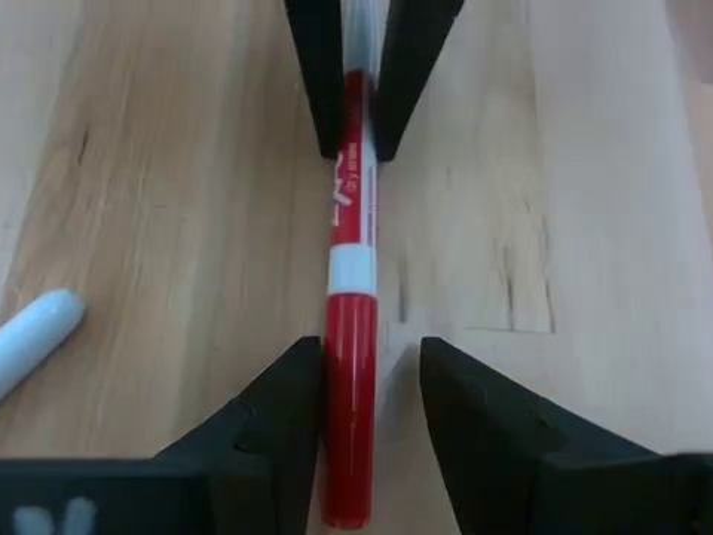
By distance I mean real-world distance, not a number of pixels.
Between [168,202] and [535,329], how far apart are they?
94 mm

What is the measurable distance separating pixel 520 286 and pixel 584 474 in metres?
0.07

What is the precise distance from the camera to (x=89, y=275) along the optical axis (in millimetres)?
107

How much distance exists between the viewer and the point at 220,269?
0.11 metres

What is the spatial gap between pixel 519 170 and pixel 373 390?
7.0 cm

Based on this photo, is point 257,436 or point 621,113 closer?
point 257,436

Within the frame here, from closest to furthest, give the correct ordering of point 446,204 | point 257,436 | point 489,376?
point 257,436 < point 489,376 < point 446,204

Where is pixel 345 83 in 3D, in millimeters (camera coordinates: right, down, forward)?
(-3, -47, 125)

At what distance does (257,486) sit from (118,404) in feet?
0.21

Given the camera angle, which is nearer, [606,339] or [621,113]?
[606,339]

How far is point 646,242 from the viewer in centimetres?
12.9

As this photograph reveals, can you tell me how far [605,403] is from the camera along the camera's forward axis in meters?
0.12

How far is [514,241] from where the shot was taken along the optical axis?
124 millimetres

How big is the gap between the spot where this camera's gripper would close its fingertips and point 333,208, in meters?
0.04

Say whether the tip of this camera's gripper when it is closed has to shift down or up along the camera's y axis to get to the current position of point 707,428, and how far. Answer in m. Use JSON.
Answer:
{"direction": "down", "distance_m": 0.018}

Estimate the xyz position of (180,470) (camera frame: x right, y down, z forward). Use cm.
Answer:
(-1.3, 1.5, 3.5)

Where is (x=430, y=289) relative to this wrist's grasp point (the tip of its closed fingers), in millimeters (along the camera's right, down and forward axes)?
(15, -14, 8)

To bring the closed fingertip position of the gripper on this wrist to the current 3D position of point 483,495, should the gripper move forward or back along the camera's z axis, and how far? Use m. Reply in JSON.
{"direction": "back", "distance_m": 0.035}

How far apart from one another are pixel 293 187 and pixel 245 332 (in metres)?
0.04

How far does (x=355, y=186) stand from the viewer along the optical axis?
0.12 meters

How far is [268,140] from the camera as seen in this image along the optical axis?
12.4 cm

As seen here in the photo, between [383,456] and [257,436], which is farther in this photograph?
[383,456]

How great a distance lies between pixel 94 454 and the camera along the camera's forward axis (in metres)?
0.10

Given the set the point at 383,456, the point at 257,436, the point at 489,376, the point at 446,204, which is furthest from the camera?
the point at 446,204

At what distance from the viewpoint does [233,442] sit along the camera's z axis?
6.1 cm

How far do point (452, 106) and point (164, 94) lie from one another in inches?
3.04

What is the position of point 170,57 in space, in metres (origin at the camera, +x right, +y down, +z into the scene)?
(-0.051, -0.057, 0.127)
